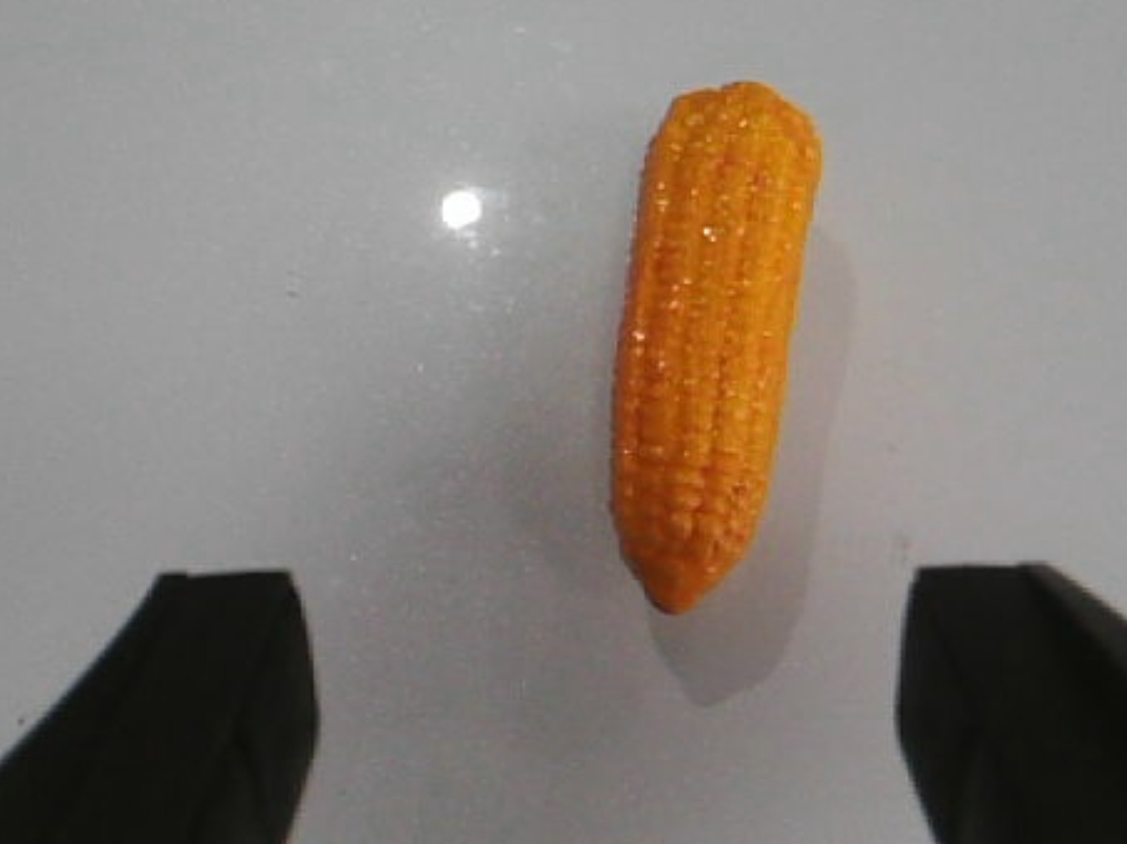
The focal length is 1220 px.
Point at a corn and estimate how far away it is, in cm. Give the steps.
Location: (715, 342)
Edge pixels: (662, 610), (747, 84)
Apparent span = √((747 − 662)² + (610 − 84)²) = 533 px
Actual span ≈ 13.5 cm
Depth = focal length × actual span ÷ apparent span = 1220 × 13.5 ÷ 533 = 30.9 cm
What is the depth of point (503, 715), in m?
0.30
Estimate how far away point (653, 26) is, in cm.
38.0
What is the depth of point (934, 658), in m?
0.10
